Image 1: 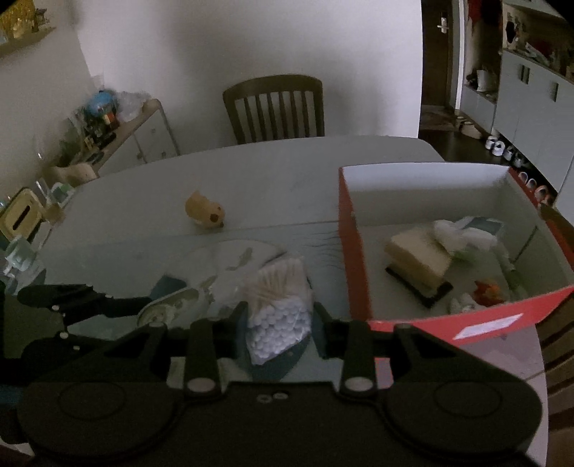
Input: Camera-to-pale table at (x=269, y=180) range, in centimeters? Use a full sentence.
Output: The range from the camera to the pale table at (x=269, y=180) is 50.8 centimetres.
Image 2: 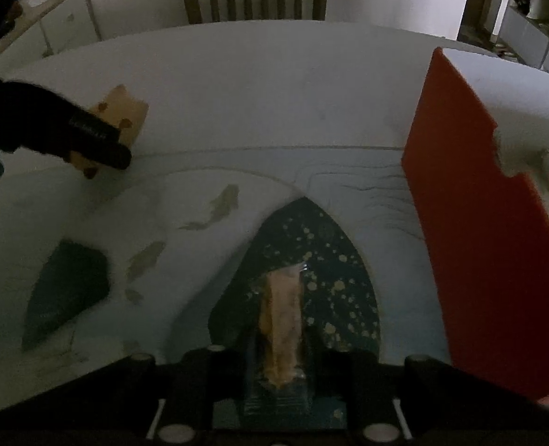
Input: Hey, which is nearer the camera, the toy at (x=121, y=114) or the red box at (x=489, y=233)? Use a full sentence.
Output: Out of the toy at (x=121, y=114) and the red box at (x=489, y=233), closest to the camera is the red box.
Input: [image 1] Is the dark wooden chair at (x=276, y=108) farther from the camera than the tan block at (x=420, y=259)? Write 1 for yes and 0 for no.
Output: 1
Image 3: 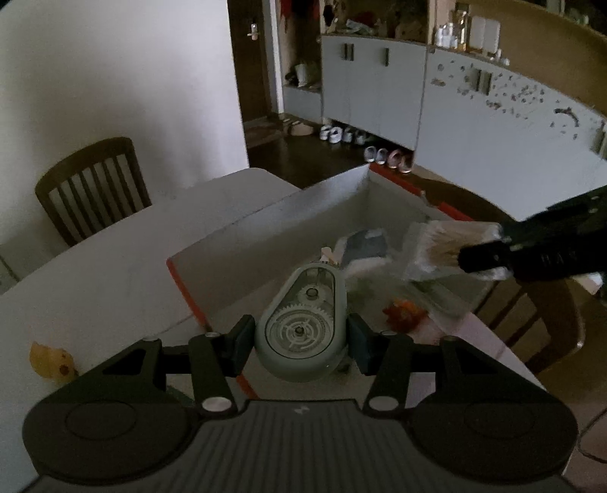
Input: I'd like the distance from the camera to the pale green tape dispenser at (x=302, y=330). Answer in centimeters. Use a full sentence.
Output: Seen from the camera, the pale green tape dispenser at (x=302, y=330) lies at a depth of 13.8 centimetres.
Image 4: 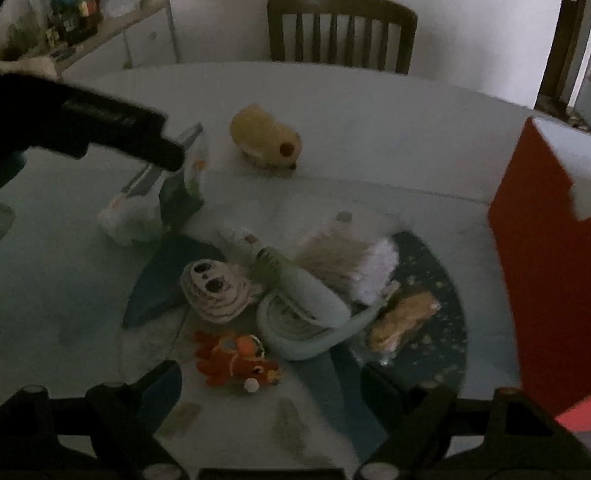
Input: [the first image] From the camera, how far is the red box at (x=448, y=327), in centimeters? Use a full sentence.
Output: From where the picture was taken, the red box at (x=448, y=327) is about 18.6 centimetres away.
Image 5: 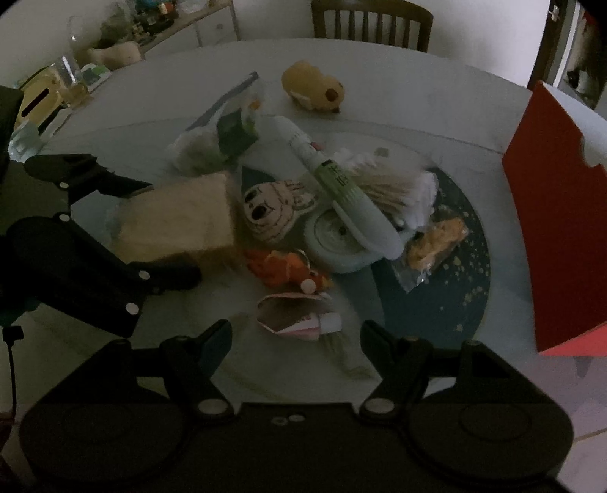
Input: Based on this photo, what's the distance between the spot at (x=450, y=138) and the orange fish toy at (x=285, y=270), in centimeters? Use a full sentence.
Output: The direct distance between the spot at (x=450, y=138) and the orange fish toy at (x=285, y=270) works out to 23.7 centimetres.
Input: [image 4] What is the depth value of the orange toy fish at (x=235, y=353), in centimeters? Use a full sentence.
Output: Seen from the camera, the orange toy fish at (x=235, y=353) lies at a depth of 20.5 centimetres.
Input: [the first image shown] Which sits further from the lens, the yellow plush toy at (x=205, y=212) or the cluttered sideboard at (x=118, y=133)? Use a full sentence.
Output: Ranking the cluttered sideboard at (x=118, y=133) and the yellow plush toy at (x=205, y=212) by depth, the farther comes out as the cluttered sideboard.
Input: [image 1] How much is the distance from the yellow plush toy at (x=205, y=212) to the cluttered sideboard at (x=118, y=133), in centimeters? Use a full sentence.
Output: Measured in 3D, the distance from the yellow plush toy at (x=205, y=212) to the cluttered sideboard at (x=118, y=133) is 87.8 centimetres.
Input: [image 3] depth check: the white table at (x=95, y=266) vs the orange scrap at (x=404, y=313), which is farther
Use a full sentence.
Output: Of the pair the white table at (x=95, y=266) and the orange scrap at (x=404, y=313), the one farther out is the white table.
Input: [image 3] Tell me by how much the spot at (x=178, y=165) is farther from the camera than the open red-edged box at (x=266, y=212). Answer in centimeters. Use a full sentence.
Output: The front-to-back separation from the open red-edged box at (x=266, y=212) back to the spot at (x=178, y=165) is 81.8 centimetres.
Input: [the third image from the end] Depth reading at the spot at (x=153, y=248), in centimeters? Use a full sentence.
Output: From the lens, the spot at (x=153, y=248) is about 41.7 centimetres away.
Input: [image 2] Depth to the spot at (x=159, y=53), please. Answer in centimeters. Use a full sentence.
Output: The spot at (x=159, y=53) lies at roughly 41.0 centimetres from the camera.
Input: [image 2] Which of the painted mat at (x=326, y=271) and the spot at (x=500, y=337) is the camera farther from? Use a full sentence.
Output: Given the painted mat at (x=326, y=271) and the spot at (x=500, y=337), the farther one from the lens is the painted mat at (x=326, y=271).
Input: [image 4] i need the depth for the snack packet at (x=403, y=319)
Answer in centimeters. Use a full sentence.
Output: Measured from the camera, the snack packet at (x=403, y=319) is 22.2 centimetres away.
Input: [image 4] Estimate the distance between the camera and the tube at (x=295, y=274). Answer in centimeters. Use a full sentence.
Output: In camera coordinates, the tube at (x=295, y=274) has a depth of 22.1 centimetres.
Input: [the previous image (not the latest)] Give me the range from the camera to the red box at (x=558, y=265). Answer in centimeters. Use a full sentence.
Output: The z-distance from the camera to the red box at (x=558, y=265) is 18.8 centimetres.
